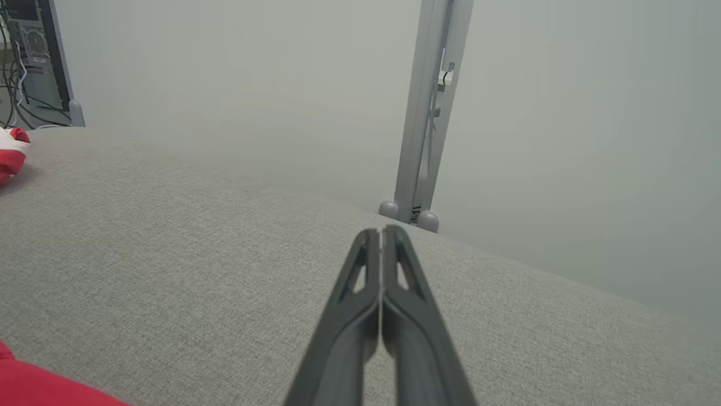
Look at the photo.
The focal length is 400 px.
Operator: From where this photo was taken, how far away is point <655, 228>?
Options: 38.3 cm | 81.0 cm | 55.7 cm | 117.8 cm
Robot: 55.7 cm
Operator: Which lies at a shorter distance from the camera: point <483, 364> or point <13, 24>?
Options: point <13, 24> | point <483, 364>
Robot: point <483, 364>
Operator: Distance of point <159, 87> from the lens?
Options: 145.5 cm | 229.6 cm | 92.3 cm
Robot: 92.3 cm
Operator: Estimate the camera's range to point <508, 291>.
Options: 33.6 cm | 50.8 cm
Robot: 33.6 cm
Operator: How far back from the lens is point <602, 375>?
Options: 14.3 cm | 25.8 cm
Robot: 25.8 cm
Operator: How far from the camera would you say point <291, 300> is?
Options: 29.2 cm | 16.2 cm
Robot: 29.2 cm
